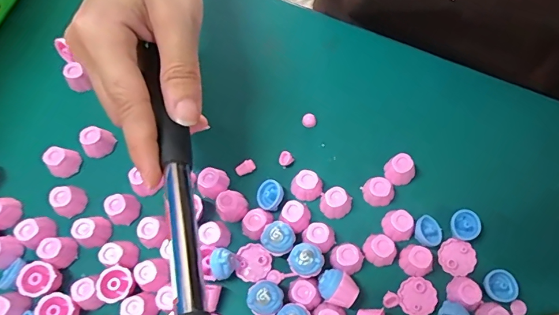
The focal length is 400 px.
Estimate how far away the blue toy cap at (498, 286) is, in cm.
24.4
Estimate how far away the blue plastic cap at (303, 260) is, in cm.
23.6
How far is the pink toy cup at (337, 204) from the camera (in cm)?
26.0
